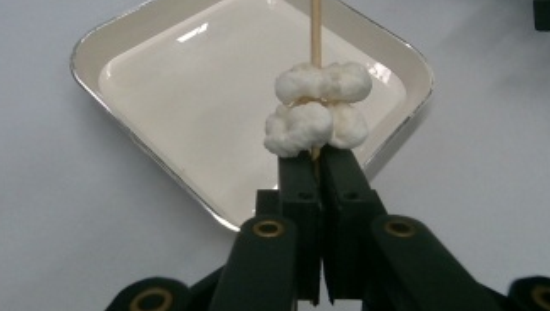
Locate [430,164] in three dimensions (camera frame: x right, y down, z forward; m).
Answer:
(0.081, 0.005, 0.192)

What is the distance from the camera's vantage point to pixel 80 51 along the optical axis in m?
0.181

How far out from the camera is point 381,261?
6.3 centimetres

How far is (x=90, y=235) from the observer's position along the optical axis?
0.152m

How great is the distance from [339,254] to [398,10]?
9.30 inches

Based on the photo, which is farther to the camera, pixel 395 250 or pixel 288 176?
pixel 288 176

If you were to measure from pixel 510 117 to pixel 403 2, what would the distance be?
113mm

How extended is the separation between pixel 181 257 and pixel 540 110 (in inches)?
8.82

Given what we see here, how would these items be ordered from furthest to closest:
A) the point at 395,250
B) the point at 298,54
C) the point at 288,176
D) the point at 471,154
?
the point at 298,54, the point at 471,154, the point at 288,176, the point at 395,250

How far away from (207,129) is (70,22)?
0.115 m

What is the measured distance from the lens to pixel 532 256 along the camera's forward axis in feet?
0.560

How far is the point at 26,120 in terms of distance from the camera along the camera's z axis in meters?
0.178

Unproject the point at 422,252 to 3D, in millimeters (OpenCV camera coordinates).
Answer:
(25, 16, 62)

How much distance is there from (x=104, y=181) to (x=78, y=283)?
4.5 cm

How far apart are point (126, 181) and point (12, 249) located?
50 millimetres

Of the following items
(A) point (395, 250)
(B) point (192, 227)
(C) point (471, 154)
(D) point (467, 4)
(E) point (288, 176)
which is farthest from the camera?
(D) point (467, 4)

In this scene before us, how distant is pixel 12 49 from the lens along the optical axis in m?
0.200

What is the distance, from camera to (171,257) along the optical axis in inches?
5.97

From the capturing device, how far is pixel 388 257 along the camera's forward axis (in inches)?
2.40

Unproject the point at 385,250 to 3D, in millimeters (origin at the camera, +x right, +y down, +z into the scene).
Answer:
(19, 16, 62)

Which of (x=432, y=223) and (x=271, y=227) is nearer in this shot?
(x=271, y=227)

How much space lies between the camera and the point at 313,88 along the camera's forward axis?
8.3 cm

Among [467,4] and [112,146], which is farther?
[467,4]
